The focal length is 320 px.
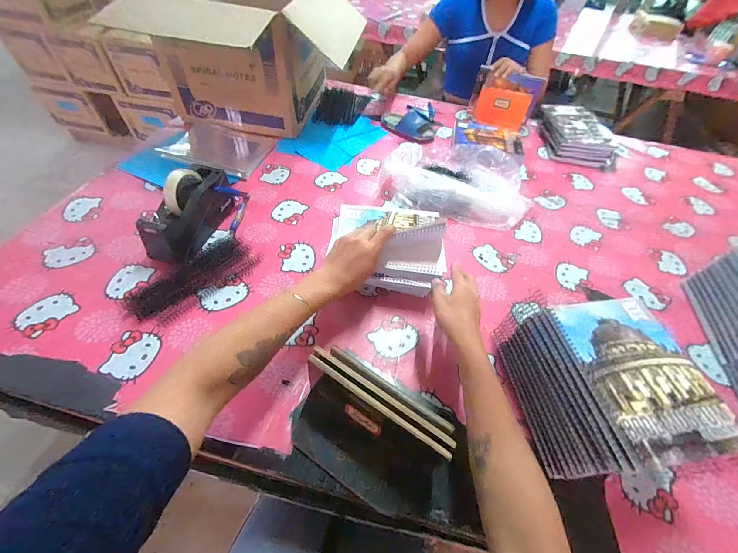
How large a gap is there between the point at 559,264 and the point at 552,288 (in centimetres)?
8.7

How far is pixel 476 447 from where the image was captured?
0.365m

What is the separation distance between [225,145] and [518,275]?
889mm

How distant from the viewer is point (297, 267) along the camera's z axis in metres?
0.645

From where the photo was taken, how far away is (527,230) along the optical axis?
0.771m

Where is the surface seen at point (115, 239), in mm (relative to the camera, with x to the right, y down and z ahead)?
(-513, -75, 654)

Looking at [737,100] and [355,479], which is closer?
[355,479]

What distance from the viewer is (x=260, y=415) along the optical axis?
46.5cm

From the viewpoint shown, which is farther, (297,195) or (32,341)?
(297,195)

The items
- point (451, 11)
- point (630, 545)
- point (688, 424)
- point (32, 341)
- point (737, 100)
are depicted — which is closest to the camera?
point (688, 424)

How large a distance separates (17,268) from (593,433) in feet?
3.179

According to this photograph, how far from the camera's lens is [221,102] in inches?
35.82

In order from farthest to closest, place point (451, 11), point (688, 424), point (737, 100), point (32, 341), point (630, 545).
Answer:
point (737, 100), point (451, 11), point (32, 341), point (630, 545), point (688, 424)

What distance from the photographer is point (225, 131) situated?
95.2cm

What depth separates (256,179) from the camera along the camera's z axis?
0.807m

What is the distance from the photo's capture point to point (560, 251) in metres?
0.738

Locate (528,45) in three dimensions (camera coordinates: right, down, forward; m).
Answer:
(0.552, -0.804, 1.117)

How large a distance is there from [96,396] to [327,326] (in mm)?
351

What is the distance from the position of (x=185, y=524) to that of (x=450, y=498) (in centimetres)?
110.8

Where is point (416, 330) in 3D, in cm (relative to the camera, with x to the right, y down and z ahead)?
(8.6, 9.5, 57.2)

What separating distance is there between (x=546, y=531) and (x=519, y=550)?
3.1cm

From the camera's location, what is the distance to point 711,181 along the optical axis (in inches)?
38.54

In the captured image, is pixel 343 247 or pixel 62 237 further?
pixel 62 237
